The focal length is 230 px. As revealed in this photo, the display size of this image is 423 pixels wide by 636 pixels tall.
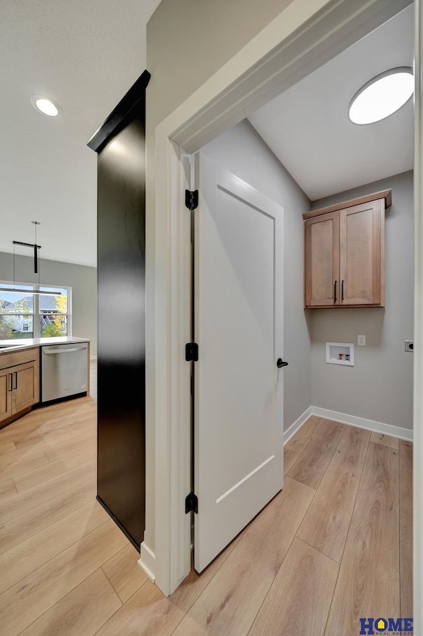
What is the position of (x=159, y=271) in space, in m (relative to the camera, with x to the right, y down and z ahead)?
(-0.23, -0.21, 1.05)

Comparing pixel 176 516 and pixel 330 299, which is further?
pixel 330 299

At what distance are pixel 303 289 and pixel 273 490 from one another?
1965 millimetres

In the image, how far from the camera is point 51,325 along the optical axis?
616 cm

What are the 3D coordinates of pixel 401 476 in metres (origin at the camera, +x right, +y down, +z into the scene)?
(1.49, 1.24, 1.82)

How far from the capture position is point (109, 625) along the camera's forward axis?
0.95 meters

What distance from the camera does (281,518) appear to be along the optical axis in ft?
4.84

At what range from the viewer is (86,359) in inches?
145

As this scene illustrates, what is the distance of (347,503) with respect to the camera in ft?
5.21

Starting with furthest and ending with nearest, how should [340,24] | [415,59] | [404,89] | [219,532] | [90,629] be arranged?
[404,89] → [219,532] → [90,629] → [340,24] → [415,59]

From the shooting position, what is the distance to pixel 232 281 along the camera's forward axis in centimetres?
127

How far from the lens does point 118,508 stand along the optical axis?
143 centimetres

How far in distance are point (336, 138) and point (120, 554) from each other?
10.5ft

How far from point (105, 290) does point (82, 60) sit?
1279 mm

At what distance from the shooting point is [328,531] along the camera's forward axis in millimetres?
1380

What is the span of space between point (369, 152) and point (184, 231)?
2.09 metres

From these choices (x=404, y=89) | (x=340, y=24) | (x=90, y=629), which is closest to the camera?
(x=340, y=24)

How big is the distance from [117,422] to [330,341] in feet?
8.09

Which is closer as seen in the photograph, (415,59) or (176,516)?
(415,59)

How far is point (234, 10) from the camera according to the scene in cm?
79

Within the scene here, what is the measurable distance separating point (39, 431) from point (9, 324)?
417 centimetres

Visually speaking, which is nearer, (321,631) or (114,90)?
(321,631)

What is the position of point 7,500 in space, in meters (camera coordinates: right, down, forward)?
(-1.43, 1.28, 1.63)
